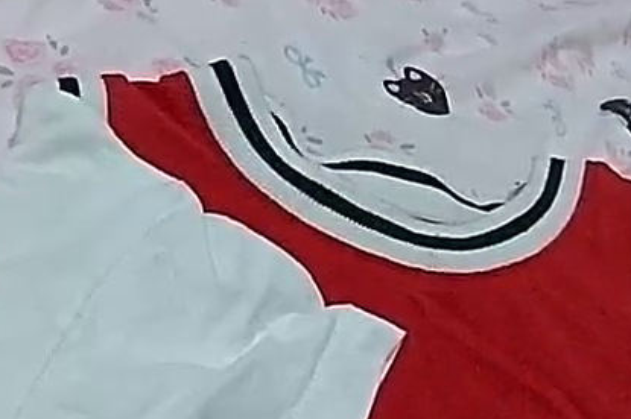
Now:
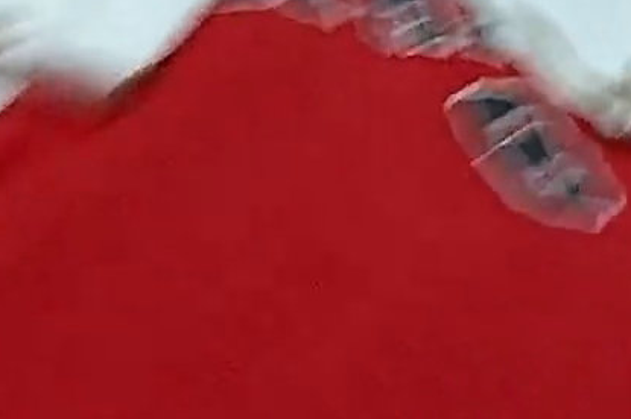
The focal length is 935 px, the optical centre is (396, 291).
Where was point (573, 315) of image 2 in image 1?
out of view
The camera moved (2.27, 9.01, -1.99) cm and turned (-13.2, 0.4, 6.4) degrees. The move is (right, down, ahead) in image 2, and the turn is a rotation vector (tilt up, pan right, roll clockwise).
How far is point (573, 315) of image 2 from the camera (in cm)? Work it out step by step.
In image 1: out of view, so can't triangulate
Depth ≈ 19.8 cm
